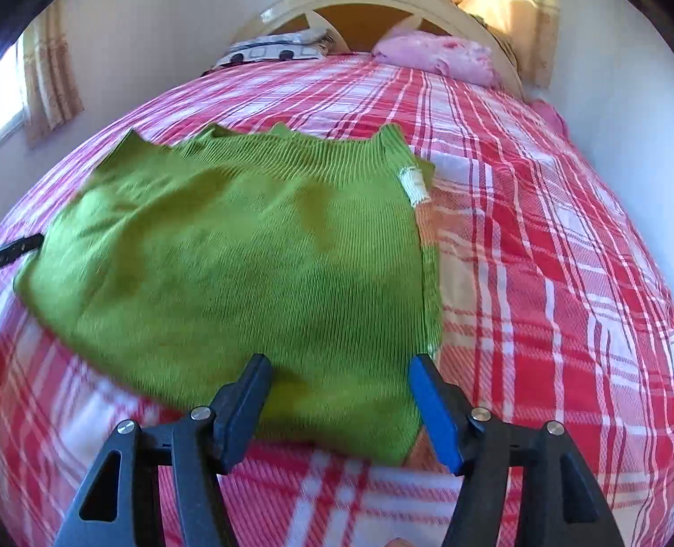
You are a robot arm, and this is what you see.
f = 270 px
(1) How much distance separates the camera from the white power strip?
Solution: I can't spot any white power strip.
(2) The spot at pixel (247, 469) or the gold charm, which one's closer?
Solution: I can't answer that: there isn't a gold charm in the photo.
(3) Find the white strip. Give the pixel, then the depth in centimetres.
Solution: (414, 183), 17.3 cm
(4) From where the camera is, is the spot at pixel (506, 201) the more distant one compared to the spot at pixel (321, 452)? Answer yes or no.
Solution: Yes.
